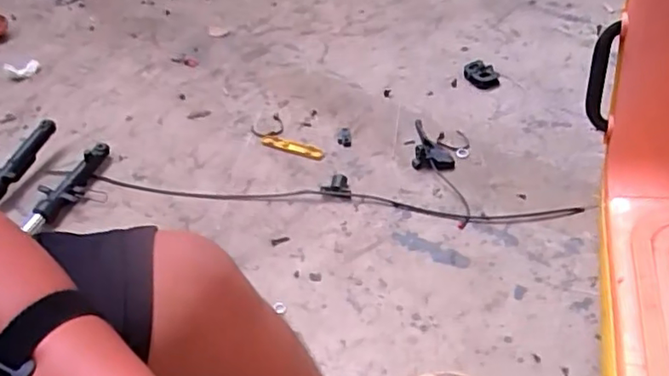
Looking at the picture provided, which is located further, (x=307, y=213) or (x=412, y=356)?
(x=307, y=213)

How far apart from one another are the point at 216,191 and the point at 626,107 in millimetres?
778

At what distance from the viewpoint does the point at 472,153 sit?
1211mm

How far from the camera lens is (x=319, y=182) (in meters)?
1.204

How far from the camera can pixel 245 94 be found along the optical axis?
1430 millimetres

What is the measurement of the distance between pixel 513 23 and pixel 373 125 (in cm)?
56.6

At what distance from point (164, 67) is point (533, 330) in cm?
111.2

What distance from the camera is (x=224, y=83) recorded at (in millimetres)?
1459

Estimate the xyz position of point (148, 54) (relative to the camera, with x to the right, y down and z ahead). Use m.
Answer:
(-0.501, -0.359, 1.568)

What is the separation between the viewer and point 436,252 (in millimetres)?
1057

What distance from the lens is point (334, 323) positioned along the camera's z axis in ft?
3.237

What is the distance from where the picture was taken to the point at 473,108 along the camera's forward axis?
132.4cm

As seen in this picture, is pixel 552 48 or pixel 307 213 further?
pixel 552 48

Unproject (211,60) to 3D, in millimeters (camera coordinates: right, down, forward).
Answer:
(-316, -327, 1497)

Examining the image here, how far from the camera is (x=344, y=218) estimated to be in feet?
3.732

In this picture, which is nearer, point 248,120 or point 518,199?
point 518,199

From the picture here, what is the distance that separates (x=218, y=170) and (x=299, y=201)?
0.658 ft

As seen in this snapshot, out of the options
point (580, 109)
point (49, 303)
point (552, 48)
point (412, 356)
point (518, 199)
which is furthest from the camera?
point (552, 48)

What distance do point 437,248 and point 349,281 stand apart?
0.564ft

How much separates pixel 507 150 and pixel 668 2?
0.567 meters

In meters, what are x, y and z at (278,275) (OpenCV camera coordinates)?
(-0.101, 0.158, 1.055)

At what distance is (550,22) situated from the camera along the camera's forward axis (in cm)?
157.2

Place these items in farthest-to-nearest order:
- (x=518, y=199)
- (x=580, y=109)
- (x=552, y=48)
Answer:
(x=552, y=48), (x=580, y=109), (x=518, y=199)
